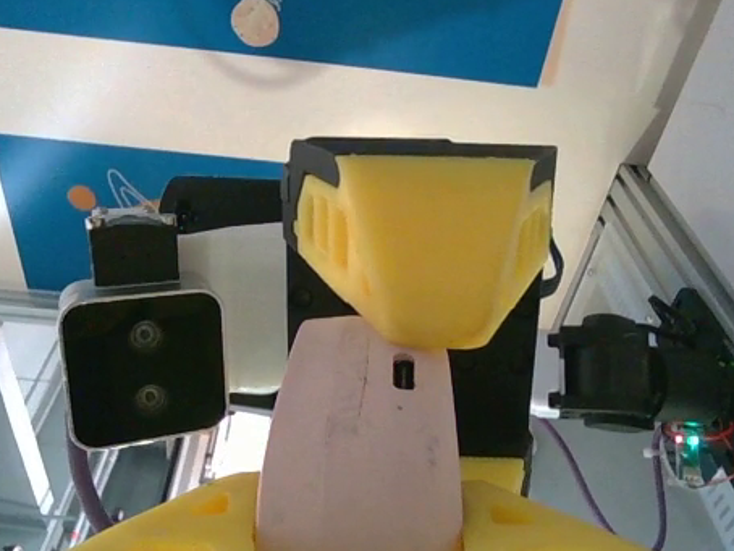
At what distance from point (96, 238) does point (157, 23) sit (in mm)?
568

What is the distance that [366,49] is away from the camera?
0.669 meters

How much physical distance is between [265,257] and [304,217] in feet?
0.189

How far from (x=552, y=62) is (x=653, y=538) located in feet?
1.622

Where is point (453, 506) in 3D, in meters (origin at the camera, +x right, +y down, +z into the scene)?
(0.010, 0.028, 0.075)

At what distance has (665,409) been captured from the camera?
1.623 feet

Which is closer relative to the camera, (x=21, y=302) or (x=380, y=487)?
(x=380, y=487)

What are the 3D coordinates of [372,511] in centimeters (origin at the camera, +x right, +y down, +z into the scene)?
(0.1, 2.8, 7.4)

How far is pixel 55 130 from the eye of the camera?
725 millimetres

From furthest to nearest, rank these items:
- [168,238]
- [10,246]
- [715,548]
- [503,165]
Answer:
[10,246] > [715,548] > [168,238] > [503,165]

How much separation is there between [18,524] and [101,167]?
16.388 feet

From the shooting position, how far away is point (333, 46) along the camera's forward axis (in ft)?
2.188

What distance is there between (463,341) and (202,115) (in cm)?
67.6

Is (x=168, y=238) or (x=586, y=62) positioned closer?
(x=168, y=238)

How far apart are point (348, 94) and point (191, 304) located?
571mm

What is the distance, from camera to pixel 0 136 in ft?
2.400

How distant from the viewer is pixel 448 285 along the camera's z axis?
9.8 centimetres

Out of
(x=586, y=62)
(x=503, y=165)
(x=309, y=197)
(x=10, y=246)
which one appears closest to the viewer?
(x=503, y=165)

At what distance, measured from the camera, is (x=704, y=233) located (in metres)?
0.581

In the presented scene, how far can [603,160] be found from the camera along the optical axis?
2.464 ft

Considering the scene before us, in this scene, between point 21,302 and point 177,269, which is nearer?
point 177,269

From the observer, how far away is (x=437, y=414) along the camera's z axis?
85 mm

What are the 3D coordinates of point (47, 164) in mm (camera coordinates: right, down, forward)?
(-384, -134, 751)
